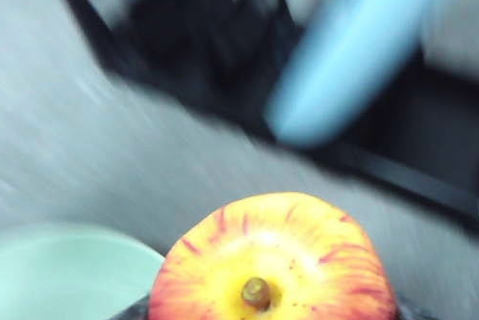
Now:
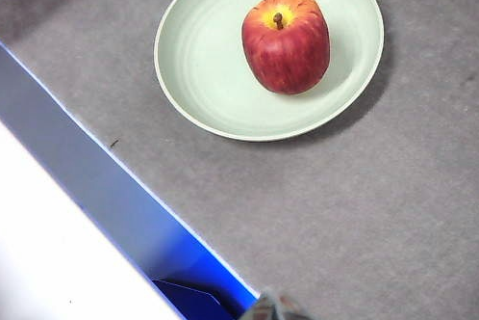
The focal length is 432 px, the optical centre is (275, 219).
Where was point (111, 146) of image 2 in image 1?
out of view
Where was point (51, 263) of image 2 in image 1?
out of view
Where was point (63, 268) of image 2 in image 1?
out of view
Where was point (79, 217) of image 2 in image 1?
out of view
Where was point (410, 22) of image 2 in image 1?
hidden
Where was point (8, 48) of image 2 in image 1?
out of view
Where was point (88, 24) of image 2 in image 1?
out of view
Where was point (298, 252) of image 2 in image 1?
out of view
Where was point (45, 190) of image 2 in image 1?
out of view
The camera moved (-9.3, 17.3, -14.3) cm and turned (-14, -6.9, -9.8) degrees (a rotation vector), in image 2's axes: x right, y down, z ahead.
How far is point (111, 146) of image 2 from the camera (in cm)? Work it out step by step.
Match in image 1: out of view, so can't triangulate
Estimated depth ≈ 38.7 cm
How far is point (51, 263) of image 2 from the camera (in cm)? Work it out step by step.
Match in image 1: out of view, so can't triangulate
Estimated depth ≈ 36.5 cm
